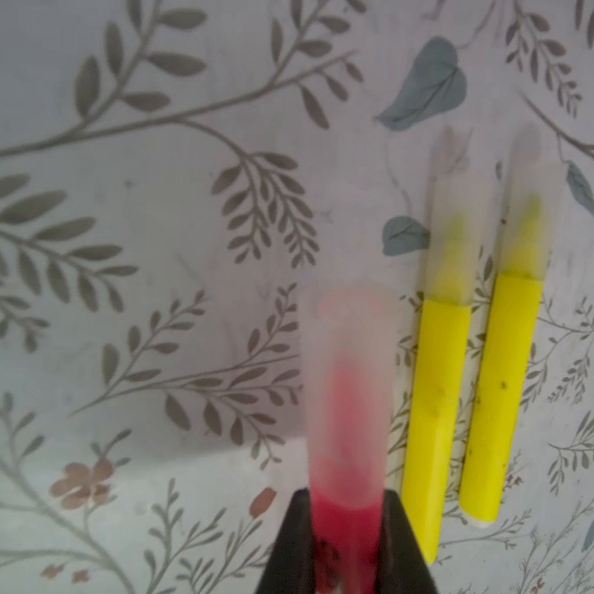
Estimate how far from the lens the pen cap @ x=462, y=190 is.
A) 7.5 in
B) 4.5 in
B)
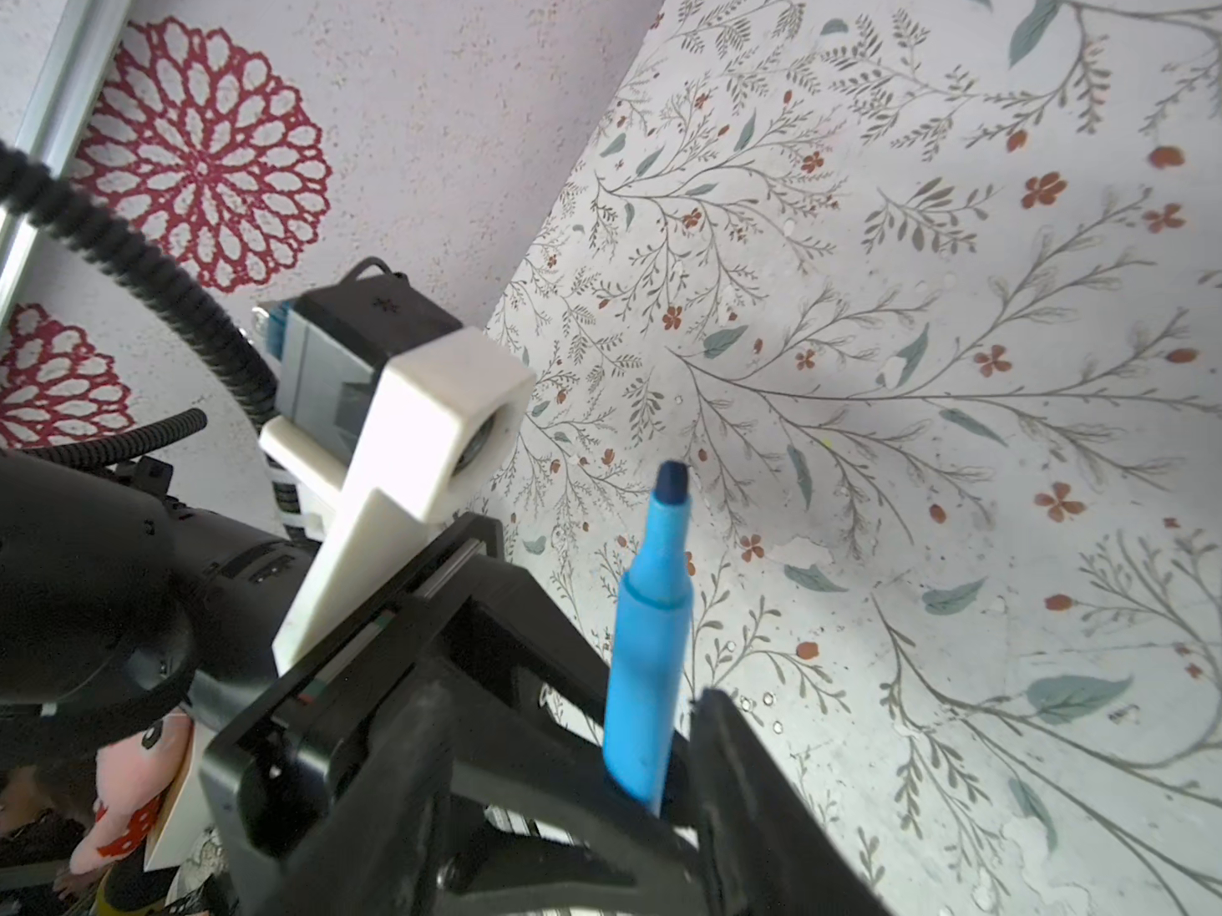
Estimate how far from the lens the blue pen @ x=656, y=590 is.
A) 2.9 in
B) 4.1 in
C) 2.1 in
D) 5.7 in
B)
